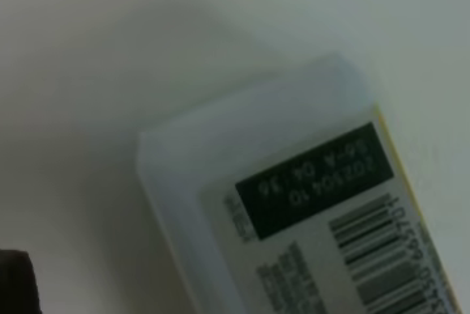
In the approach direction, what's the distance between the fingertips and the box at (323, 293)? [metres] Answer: ~0.005 metres
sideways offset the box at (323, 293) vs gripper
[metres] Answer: left 0.006 metres
